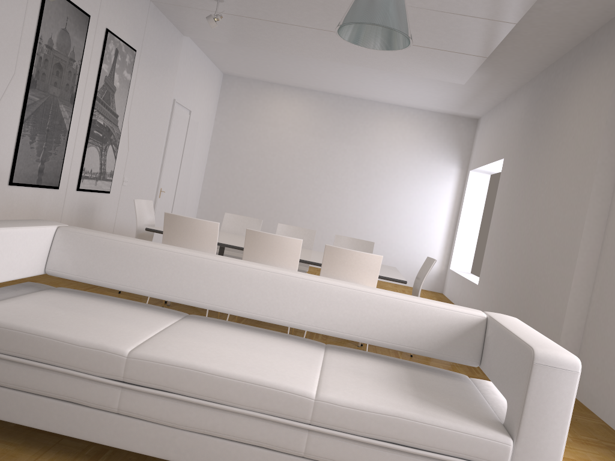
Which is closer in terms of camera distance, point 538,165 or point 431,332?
point 431,332

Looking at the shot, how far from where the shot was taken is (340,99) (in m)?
10.7

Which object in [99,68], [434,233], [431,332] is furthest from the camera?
[434,233]

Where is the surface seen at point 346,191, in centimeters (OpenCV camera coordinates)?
(79, -57, 1069)

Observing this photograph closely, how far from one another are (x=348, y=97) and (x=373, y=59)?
11.3ft

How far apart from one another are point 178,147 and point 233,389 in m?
7.49

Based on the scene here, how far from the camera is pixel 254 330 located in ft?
8.96

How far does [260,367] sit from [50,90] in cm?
396

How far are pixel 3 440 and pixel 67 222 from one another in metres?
3.83

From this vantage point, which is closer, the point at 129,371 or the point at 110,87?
the point at 129,371

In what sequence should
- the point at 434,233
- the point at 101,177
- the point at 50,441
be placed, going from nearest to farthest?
the point at 50,441 → the point at 101,177 → the point at 434,233

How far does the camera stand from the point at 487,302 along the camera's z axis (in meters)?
7.32

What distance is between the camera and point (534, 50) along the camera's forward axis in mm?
6240

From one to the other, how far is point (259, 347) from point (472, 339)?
1034mm

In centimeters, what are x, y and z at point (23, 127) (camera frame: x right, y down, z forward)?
(-248, -80, 464)

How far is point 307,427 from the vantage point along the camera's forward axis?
201 centimetres

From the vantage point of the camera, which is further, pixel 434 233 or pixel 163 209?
pixel 434 233

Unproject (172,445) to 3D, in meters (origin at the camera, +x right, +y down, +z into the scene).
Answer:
(-0.53, 0.88, 2.08)

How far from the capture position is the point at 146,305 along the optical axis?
2.83 m

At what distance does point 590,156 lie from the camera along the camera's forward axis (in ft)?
16.1

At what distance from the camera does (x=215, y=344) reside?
7.71 feet

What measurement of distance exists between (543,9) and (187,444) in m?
5.05

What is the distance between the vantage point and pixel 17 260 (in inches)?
98.9
